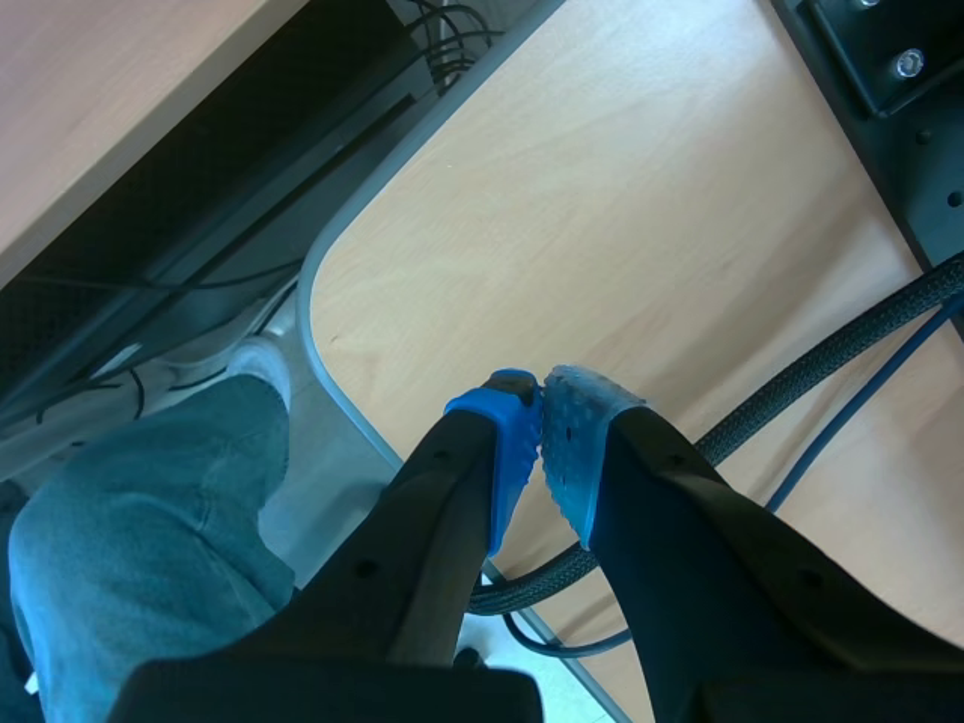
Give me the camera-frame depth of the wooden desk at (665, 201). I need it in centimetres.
24.5 centimetres

